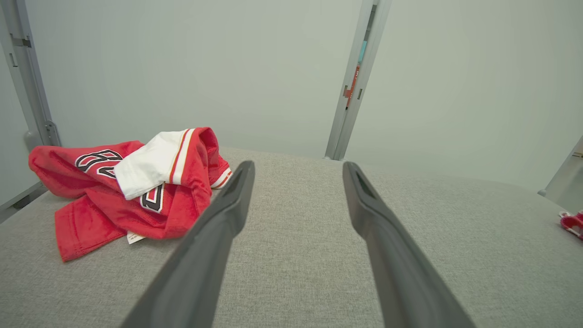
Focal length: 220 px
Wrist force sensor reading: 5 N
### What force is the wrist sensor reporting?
5 N

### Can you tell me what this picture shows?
A crumpled red garment with white parts and black-and-white lettering lies on a grey surface in front of pale panels, with two dark gripper fingers in the foreground and a bit of red and white at the right edge.

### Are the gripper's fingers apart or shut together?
The gripper is open, with a gap between its fingers.

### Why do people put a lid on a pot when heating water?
A lid traps heat and steam, so the water boils faster.

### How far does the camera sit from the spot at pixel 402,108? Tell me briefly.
Around 762mm.

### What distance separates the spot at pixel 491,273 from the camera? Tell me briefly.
270mm or so.

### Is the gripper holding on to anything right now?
No, nothing.

